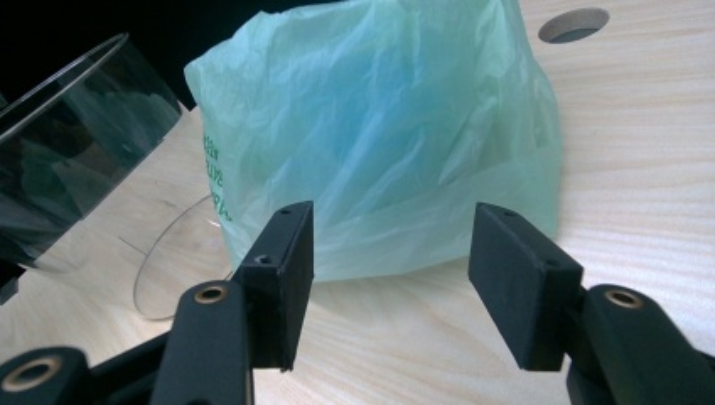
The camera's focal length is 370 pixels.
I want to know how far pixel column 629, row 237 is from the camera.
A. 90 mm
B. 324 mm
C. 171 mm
C
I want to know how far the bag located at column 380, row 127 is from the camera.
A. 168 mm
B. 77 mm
A
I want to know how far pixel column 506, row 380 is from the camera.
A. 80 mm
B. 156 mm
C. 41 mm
B
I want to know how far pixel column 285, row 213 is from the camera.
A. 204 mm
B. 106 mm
B
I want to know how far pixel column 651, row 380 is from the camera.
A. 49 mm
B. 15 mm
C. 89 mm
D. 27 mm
A
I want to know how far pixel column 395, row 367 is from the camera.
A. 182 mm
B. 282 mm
A
